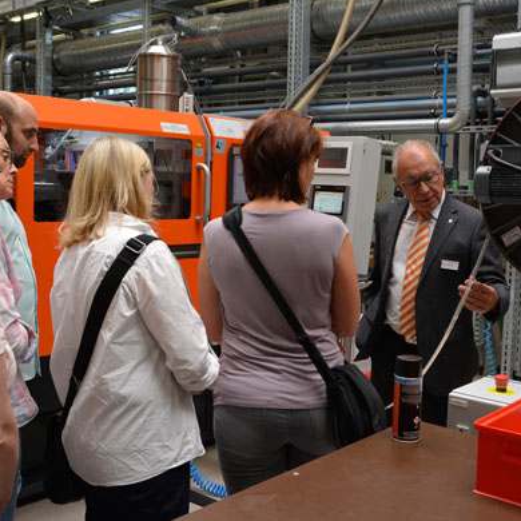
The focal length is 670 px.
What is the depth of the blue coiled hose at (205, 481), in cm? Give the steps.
Edge pixels: (190, 469), (226, 497)
Real size ~ 20.5 cm
Apparent size = sqrt((226 - 190)**2 + (497 - 469)**2) = 46 px
Depth = focal length * real size / apparent size = 670 * 20.5 / 46 = 298.6 cm
